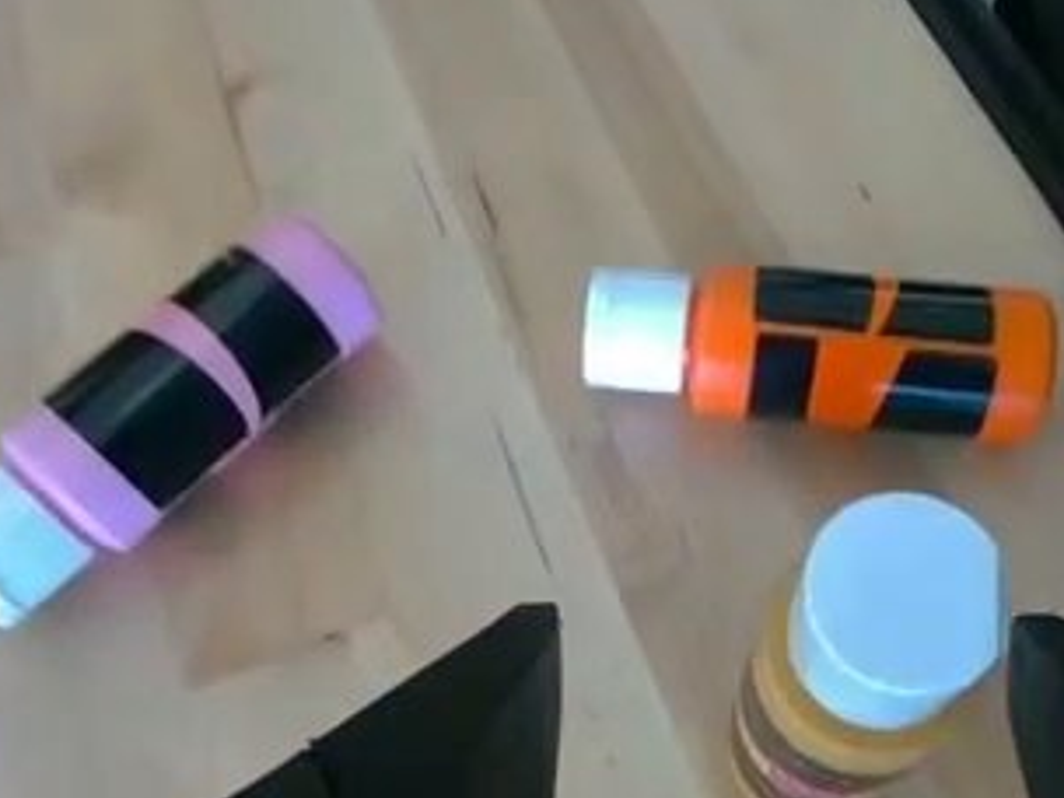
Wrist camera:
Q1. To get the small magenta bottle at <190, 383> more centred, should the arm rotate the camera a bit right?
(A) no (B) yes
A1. A

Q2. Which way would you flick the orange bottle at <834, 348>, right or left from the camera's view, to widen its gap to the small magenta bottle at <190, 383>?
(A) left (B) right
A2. B

